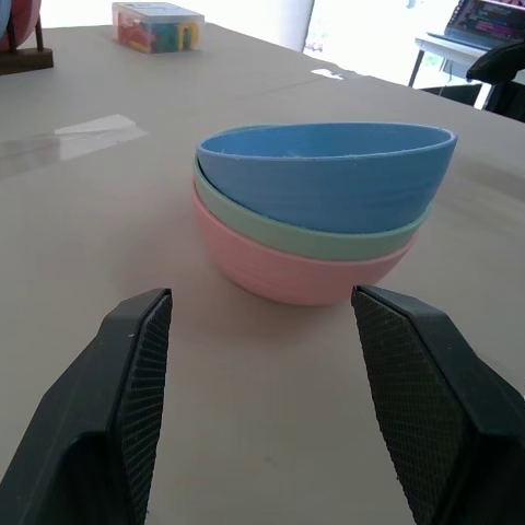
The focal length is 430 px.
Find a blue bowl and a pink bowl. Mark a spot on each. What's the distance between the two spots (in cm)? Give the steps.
Blue bowl: at (341, 177), depth ≈ 18.4 cm
Pink bowl: at (278, 276), depth ≈ 22.5 cm
Offset in the image plane ≈ 4.9 cm
Depth offset = 22.5 − 18.4 = 4.1 cm
Distance = √(offset in the image plane² + depth offset²) = √(4.9² + 4.1²) = 6.4 cm
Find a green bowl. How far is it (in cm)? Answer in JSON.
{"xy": [281, 235], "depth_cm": 20.9}
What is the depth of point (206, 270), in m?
0.28
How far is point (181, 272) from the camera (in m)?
0.27
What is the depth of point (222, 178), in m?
0.22
